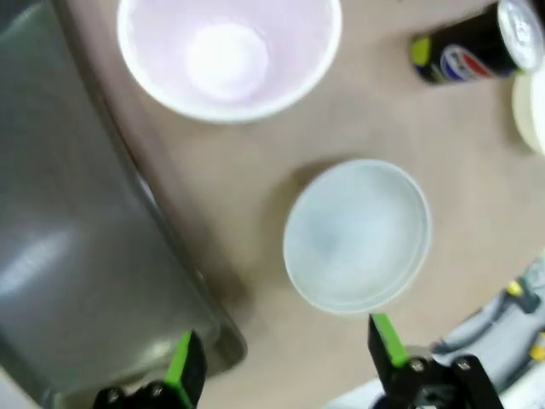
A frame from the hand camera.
Please tell me the depth of point column 243, row 175 as seen from the camera. Roughly is fine. Write numbers in words.
Answer: Twenty-three centimetres.
Tell me how far into the scene the cup @ column 229, row 56 sits, measured from the camera. Roughly is fine. Write numbers in words.
Answer: Twenty-one centimetres.
What's the difference between how far point column 23, row 182 is and how far point column 193, row 371 is from the camera? Roughly is fine. Write numbers in words.
Answer: Nine centimetres.
Looking at this photo, what's the depth of point column 133, row 127? Roughly is fine. Write numbers in words.
Answer: Twenty-one centimetres.
How far do you reckon the cup @ column 229, row 56 is from point column 23, row 182? Roughly is fine. Write numbers in words.
Answer: Twenty centimetres.
What distance separates point column 269, row 158 from the camera? Roughly is fine. Write numbers in words.
Answer: Twenty-three centimetres.
Find the distance between point column 289, row 172 and the camera. Roughly is fine. Write numbers in words.
Answer: Twenty-three centimetres.
